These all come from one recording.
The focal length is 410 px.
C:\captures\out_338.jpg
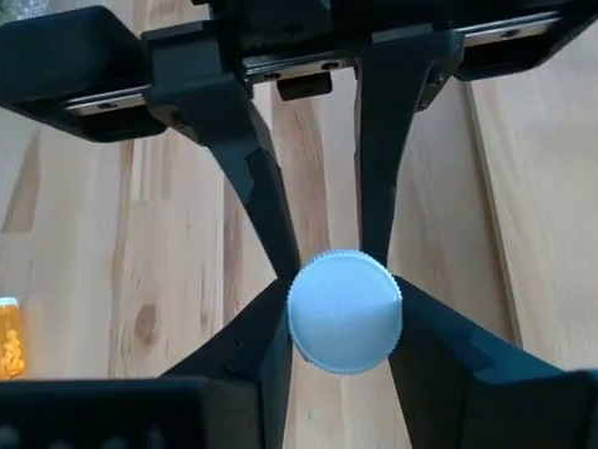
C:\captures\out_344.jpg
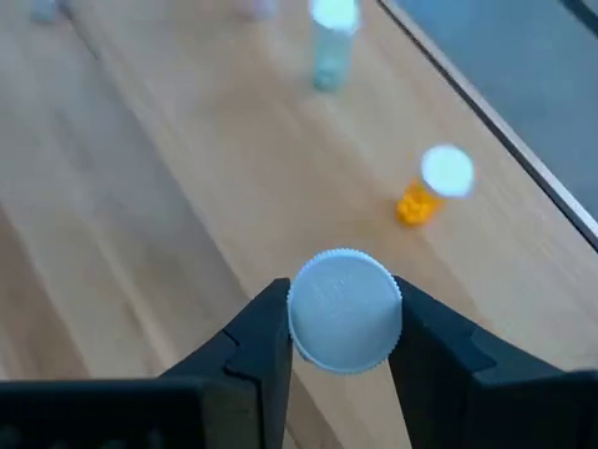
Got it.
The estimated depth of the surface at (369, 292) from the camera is 87 mm.
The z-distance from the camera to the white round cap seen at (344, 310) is 87 mm.
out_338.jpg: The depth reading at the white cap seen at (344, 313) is 86 mm.
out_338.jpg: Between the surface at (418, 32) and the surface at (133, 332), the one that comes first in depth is the surface at (418, 32).
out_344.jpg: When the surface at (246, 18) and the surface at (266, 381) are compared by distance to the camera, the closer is the surface at (266, 381).
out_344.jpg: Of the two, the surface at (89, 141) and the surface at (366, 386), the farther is the surface at (89, 141).
